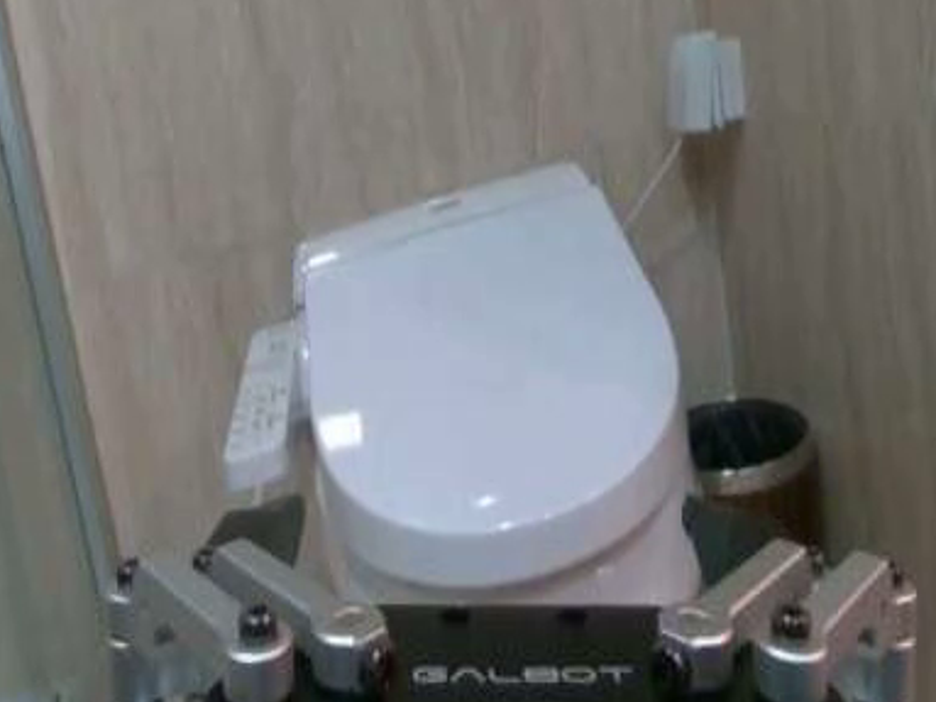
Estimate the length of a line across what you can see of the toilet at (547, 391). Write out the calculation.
Real size ≈ 34.2 cm
Edge pixels: (312, 420), (678, 376)
Apparent size = √((678 − 312)² + (420 − 376)²) = 369 px
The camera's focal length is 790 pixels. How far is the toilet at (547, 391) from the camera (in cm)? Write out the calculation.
Distance = focal length × real size ÷ apparent size = 790 × 34.2 ÷ 369 = 73.2 cm
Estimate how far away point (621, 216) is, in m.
1.295
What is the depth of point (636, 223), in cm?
130.0
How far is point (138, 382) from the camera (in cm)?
121.2
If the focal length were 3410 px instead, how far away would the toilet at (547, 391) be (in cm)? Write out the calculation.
Distance = focal length × real size ÷ apparent size = 3410 × 34.2 ÷ 369 = 316.0 cm
